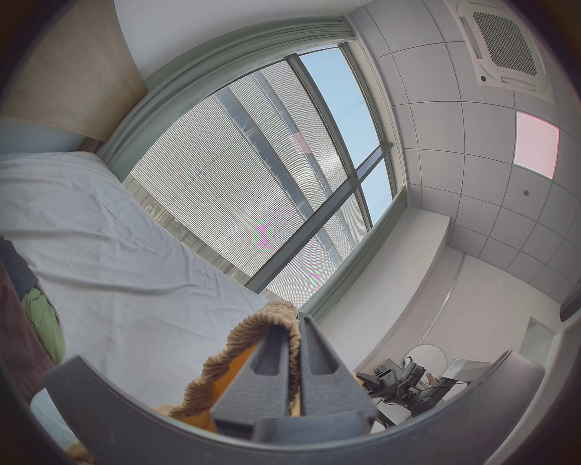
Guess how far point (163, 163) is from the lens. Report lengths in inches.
31.6 inches
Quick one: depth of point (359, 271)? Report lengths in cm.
204.6 centimetres
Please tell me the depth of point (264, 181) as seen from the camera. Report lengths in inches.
48.9 inches
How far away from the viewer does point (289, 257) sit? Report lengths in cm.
146.9 centimetres
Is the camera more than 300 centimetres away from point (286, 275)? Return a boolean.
false
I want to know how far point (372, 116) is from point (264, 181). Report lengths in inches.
69.3 inches
